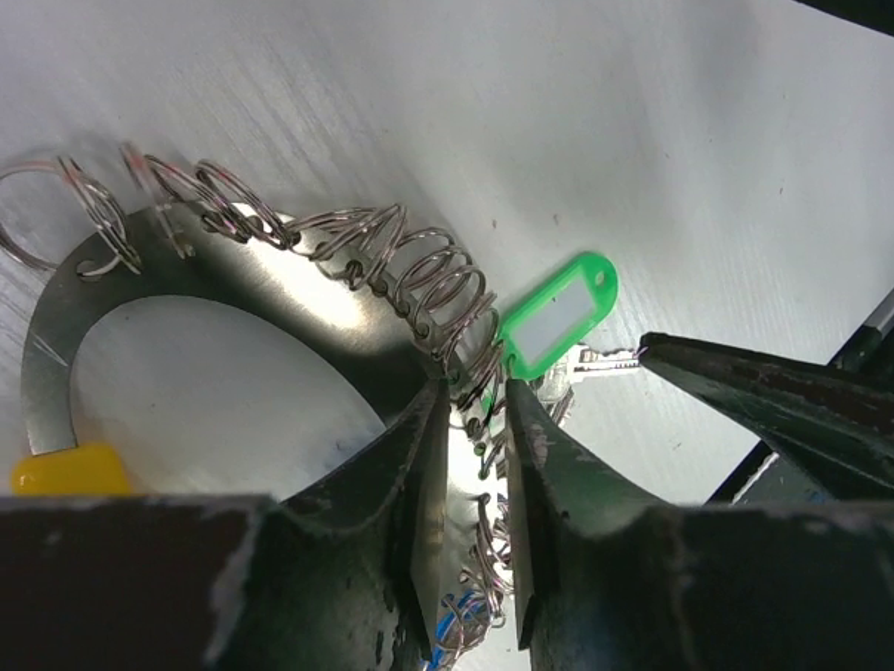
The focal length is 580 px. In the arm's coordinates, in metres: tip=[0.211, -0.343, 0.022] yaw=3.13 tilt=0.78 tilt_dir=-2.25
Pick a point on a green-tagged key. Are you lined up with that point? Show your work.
Green-tagged key: pixel (573, 301)
Going straight down, the gripper lands at: (456, 377)
Error right in the picture ≈ 0.040 m
Error up in the picture ≈ 0.015 m
Picture right, in the arm's axes = (cos(yaw), sin(yaw)) = (cos(3.13), sin(3.13)) = (-1.000, 0.012)
Picture up, in the arm's axes = (-sin(yaw), cos(yaw)) = (-0.012, -1.000)
Move = error right × picture right + error up × picture up = 0.040 × (-1.000, 0.012) + 0.015 × (-0.012, -1.000) = (-0.040, -0.015) m
Goal = tip + move = (0.211, -0.343) + (-0.040, -0.015) = (0.171, -0.358) m
Distance to move = √((-0.040)² + (-0.015)²) = 0.043 m
Lined up (within 0.02 m)? 0.043 ≥ 0.02, so no
